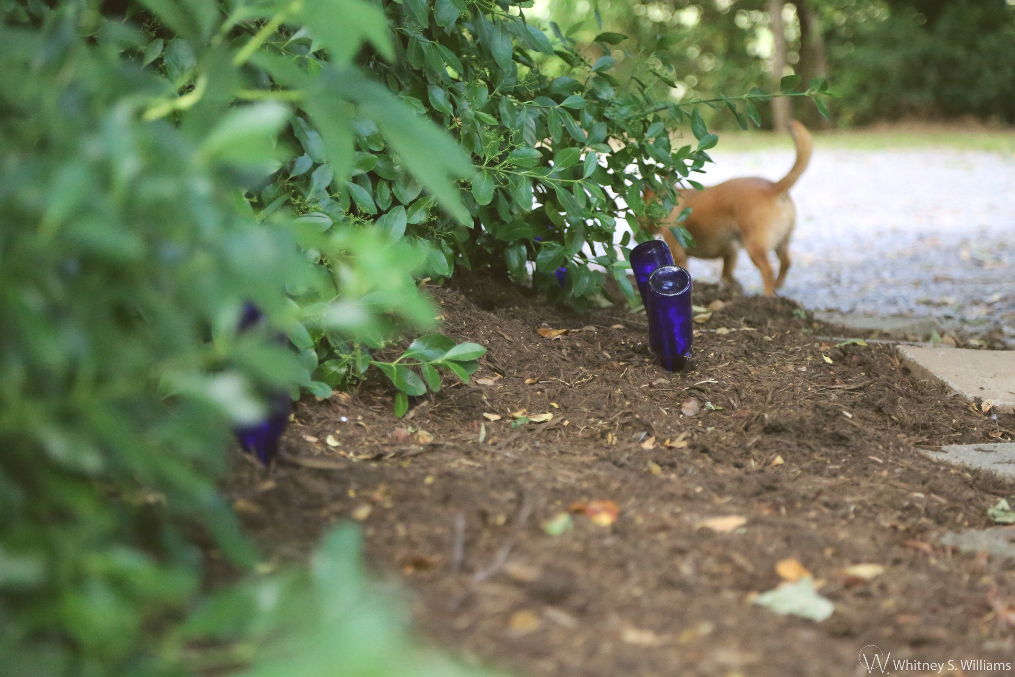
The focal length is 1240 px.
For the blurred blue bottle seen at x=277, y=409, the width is 0.2 feet.
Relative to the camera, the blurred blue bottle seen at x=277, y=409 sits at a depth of 4.4 feet.
